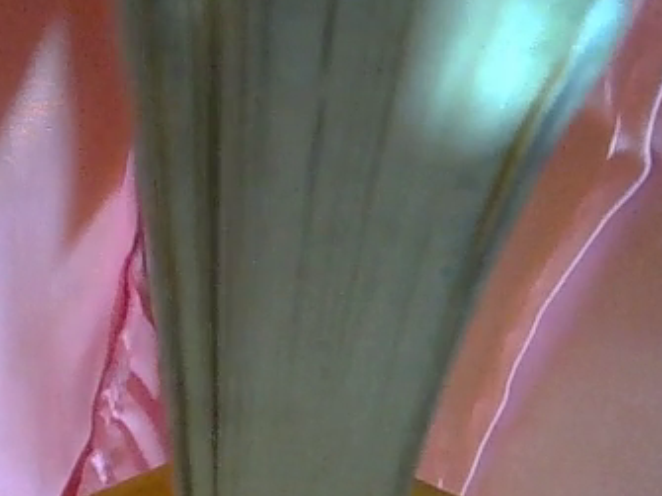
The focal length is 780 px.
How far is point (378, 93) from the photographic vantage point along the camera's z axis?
51 mm

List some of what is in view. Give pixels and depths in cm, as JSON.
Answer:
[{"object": "book", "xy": [329, 242], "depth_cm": 5.3}]

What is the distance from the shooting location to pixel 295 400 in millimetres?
54

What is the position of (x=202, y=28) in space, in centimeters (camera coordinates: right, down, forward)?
(-0.8, -1.4, 5.0)

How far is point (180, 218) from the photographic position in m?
0.05

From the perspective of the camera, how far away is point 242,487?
0.06 metres

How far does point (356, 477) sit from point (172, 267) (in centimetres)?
2.0

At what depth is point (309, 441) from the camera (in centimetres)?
5.5

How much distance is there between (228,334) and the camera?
0.174 feet

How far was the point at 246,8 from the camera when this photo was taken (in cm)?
4.9

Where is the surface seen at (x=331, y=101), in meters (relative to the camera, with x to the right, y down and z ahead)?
(0.000, -0.010, 0.051)

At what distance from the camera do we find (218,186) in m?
0.05
